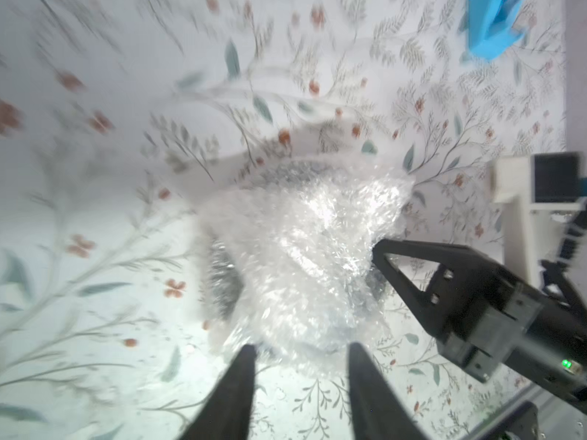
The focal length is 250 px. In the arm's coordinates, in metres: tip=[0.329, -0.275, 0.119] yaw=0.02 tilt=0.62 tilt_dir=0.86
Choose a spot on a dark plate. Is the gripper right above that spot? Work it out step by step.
Dark plate: at (221, 282)
Spot straight below the gripper: (262, 296)
Offset right in the image ≈ -0.022 m
Offset up in the image ≈ 0.003 m
Image right, in the arm's axes = (cos(yaw), sin(yaw)) = (cos(0.02), sin(0.02)) = (1.000, 0.020)
Image up, in the arm's axes = (-sin(yaw), cos(yaw)) = (-0.020, 1.000)
Move = offset right * image right + offset up * image up = -0.022 * (1.000, 0.020) + 0.003 * (-0.020, 1.000) = (-0.022, 0.003) m
New position = tip + move = (0.329, -0.275) + (-0.022, 0.003) = (0.307, -0.272) m
Distance to move = sqrt((-0.022)^2 + 0.003^2) = 0.022 m
Lined up (within 0.02 m)? 0.022 >= 0.02, so no
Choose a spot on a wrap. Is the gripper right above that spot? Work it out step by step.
Wrap: at (307, 258)
Spot straight below the gripper: (262, 296)
Offset right in the image ≈ 0.031 m
Offset up in the image ≈ 0.021 m
Image right, in the arm's axes = (cos(yaw), sin(yaw)) = (cos(0.02), sin(0.02)) = (1.000, 0.020)
Image up, in the arm's axes = (-sin(yaw), cos(yaw)) = (-0.020, 1.000)
Move = offset right * image right + offset up * image up = 0.031 * (1.000, 0.020) + 0.021 * (-0.020, 1.000) = (0.031, 0.022) m
New position = tip + move = (0.329, -0.275) + (0.031, 0.022) = (0.360, -0.253) m
Distance to move = sqrt(0.031^2 + 0.022^2) = 0.038 m
Lined up (within 0.02 m)? 0.038 >= 0.02, so no
